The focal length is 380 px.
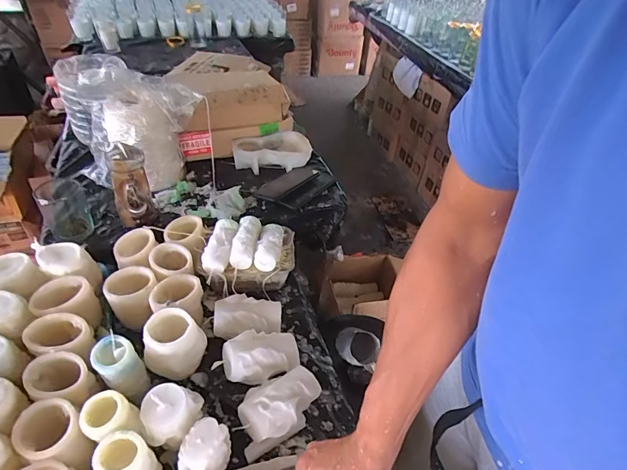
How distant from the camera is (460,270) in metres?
0.374

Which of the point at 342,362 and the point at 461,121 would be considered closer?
the point at 461,121

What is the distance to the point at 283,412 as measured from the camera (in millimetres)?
502

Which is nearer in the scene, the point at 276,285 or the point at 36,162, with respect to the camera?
the point at 276,285

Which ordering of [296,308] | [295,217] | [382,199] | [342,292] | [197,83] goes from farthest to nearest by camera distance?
[382,199]
[342,292]
[197,83]
[295,217]
[296,308]

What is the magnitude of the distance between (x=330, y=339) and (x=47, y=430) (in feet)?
2.339

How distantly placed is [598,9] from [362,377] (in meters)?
0.937

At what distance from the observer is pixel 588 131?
0.187 meters

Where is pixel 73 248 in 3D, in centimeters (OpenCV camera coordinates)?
(-37.5, 2.2, 59.9)

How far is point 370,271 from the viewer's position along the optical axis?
149.8 cm

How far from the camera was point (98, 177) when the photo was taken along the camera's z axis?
79.0 cm

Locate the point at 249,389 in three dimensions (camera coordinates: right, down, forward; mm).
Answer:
(-91, 219, 544)

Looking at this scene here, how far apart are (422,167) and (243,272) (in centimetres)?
160.2

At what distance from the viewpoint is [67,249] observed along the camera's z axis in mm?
599

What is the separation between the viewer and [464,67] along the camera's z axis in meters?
1.649

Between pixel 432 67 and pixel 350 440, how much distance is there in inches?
70.24

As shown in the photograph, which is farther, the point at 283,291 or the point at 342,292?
the point at 342,292

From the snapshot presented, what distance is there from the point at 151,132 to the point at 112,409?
485mm

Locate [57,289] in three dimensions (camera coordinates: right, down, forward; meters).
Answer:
(-0.377, 0.081, 0.564)

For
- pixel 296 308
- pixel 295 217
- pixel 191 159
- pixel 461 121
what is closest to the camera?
pixel 461 121

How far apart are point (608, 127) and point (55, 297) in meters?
0.658

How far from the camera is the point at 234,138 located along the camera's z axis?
90.7 cm

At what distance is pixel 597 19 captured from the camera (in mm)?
173
